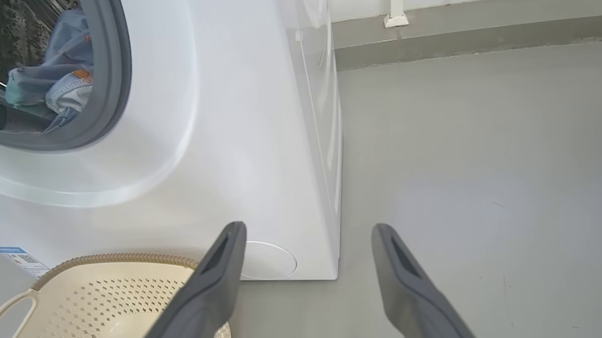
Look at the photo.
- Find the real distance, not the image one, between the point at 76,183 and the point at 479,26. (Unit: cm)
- 99.0cm
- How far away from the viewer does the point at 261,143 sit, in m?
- 0.296m
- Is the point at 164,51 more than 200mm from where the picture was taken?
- yes
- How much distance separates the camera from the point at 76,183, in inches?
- 15.4in
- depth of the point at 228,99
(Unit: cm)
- 26.7cm
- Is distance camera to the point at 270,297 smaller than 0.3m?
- no
